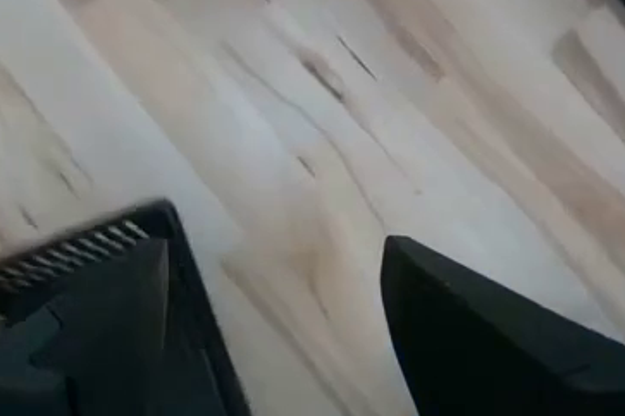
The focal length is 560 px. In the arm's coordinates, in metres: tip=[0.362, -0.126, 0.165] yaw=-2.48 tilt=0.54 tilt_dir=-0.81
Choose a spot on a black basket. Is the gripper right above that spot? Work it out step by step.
Black basket: pixel (55, 275)
Going straight down, the gripper lands at: (273, 264)
Offset right in the picture ≈ -0.101 m
Offset up in the picture ≈ -0.006 m
Picture right, in the arm's axes = (cos(yaw), sin(yaw)) = (cos(-2.48), sin(-2.48)) = (-0.789, -0.614)
Picture up, in the arm's axes = (-sin(yaw), cos(yaw)) = (0.614, -0.789)
Move = offset right * picture right + offset up * picture up = -0.101 * (-0.789, -0.614) + (-0.006) * (0.614, -0.789) = (0.076, 0.067) m
New position = tip + move = (0.362, -0.126) + (0.076, 0.067) = (0.438, -0.059) m
Length of the move = sqrt(0.076^2 + 0.067^2) = 0.101 m
Lined up (within 0.02 m)? 0.101 >= 0.02, so no
